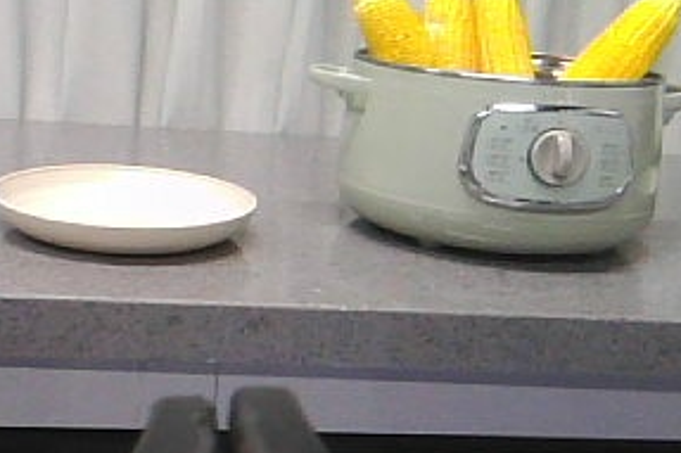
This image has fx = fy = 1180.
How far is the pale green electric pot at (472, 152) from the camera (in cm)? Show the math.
Real size ~ 22.9 cm
Endpoints: (343, 149), (658, 157)
Apparent size = sqrt((658 - 343)**2 + (157 - 149)**2) = 315 px
Depth = focal length * real size / apparent size = 1180 * 22.9 / 315 = 85.8 cm
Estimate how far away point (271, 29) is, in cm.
134.3
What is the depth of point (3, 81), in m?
1.332
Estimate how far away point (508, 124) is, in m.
0.819
